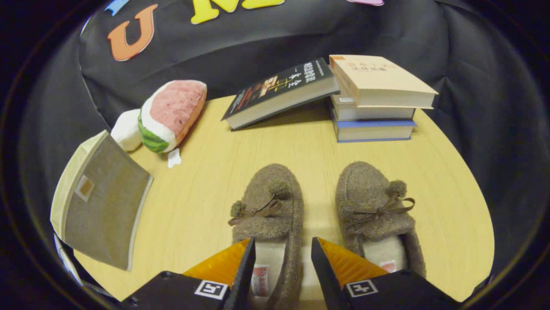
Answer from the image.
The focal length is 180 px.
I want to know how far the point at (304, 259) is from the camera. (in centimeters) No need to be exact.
18 cm
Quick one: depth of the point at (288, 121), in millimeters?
417 mm
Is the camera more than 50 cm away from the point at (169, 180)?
nope
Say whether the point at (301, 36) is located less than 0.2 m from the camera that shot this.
nope
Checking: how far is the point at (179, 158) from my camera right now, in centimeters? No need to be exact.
38 cm
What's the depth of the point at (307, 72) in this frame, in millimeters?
356 mm
